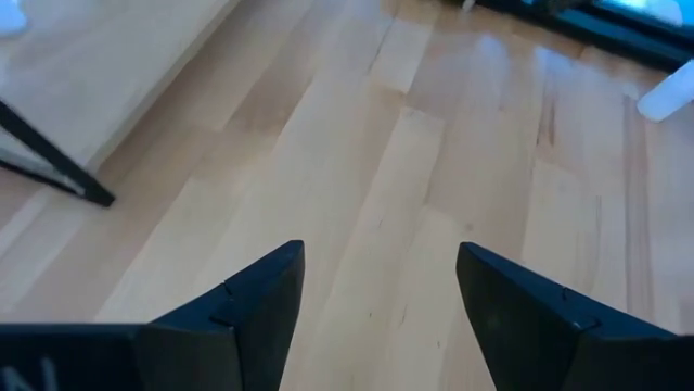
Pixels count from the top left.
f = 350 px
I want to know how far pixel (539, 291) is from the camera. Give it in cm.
7.1 cm.
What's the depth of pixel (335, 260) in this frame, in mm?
273 mm.
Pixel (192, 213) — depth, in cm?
27.3 cm.
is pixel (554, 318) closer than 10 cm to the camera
Yep.
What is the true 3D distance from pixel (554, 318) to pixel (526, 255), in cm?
26.3 cm.
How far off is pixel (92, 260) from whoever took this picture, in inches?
9.8 in.
